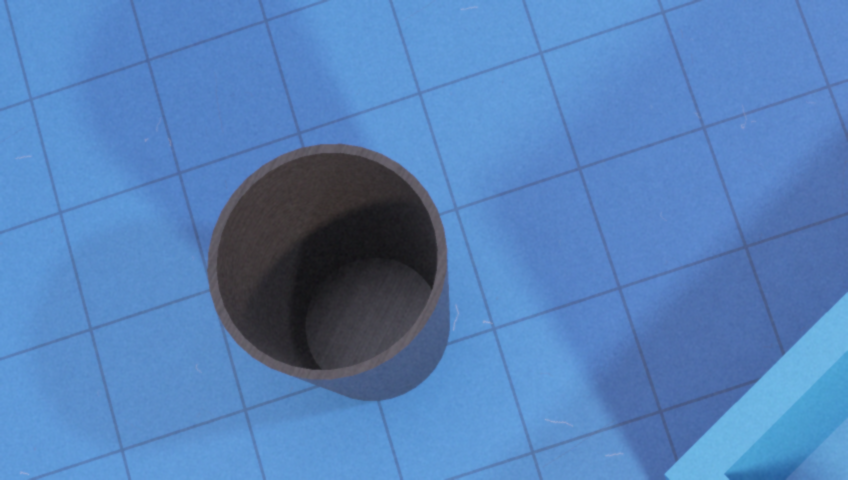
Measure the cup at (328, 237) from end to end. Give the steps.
Actual size ~ 7.7 cm
Opposite edges: (328, 144), (328, 389)
Size in the image = 389 - 144 = 245 px
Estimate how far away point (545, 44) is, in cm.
83.6
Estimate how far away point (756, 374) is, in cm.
79.4
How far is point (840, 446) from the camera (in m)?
0.780
